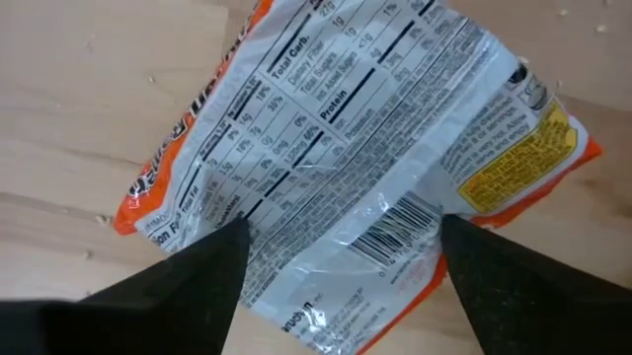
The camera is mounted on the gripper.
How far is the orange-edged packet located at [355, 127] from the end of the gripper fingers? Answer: 3.7 centimeters
